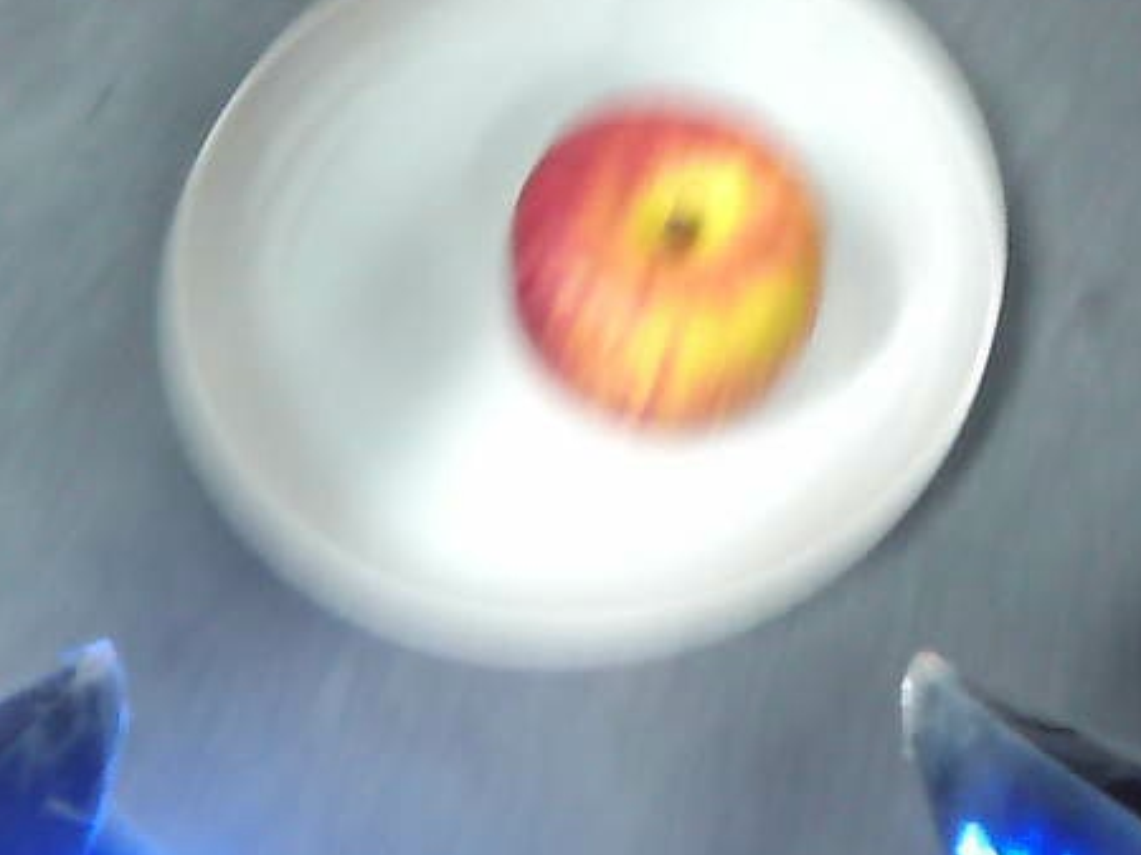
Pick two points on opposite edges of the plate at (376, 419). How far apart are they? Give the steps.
Real size ≈ 20.8 cm
Edges: (163, 282), (1000, 282)
Size in pixels = 1000 − 163 = 837 px
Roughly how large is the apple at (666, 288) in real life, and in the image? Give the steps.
Real size ≈ 6.7 cm
Edges: (666, 100), (666, 424)
Size in pixels = 424 − 100 = 324 px
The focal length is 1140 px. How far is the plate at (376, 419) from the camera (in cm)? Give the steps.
Distance from the camera = focal length × real size / size in pixels = 1140 × 20.8 / 837 = 28.3 cm
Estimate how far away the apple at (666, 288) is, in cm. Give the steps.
Distance from the camera = focal length × real size / size in pixels = 1140 × 6.7 / 324 = 23.6 cm
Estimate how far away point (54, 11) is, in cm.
35.6
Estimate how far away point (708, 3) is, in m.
0.303
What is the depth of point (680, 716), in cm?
26.7
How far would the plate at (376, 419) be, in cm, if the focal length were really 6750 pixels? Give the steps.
Distance from the camera = focal length × real size / size in pixels = 6750 × 20.8 / 837 = 167.7 cm
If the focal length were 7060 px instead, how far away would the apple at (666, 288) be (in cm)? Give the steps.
Distance from the camera = focal length × real size / size in pixels = 7060 × 6.7 / 324 = 146.0 cm
